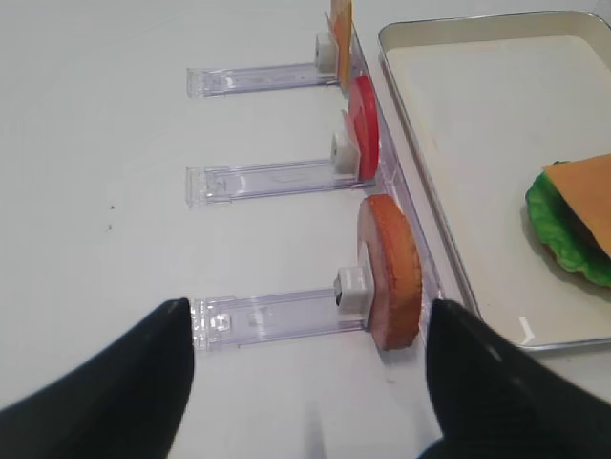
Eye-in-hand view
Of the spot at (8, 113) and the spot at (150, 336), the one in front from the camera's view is the spot at (150, 336).
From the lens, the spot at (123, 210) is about 38.9 cm away.
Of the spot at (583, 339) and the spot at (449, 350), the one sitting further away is the spot at (583, 339).
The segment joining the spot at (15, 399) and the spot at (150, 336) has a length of 27.6 cm.
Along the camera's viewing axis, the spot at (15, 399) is 30.1 cm out.
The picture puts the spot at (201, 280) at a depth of 35.1 cm.
